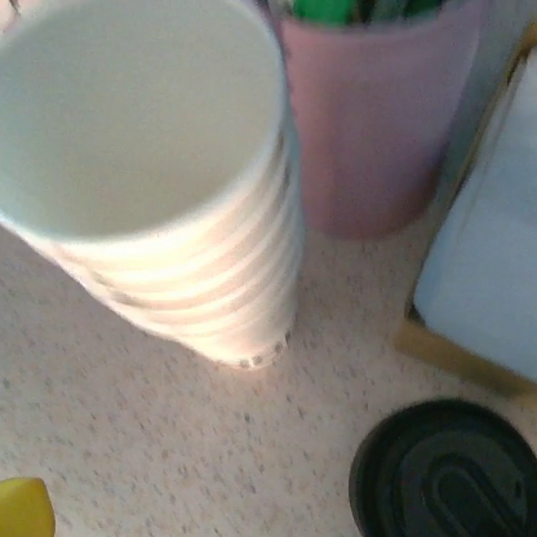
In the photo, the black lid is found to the right of the gripper.
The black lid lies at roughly 22 centimetres from the camera.
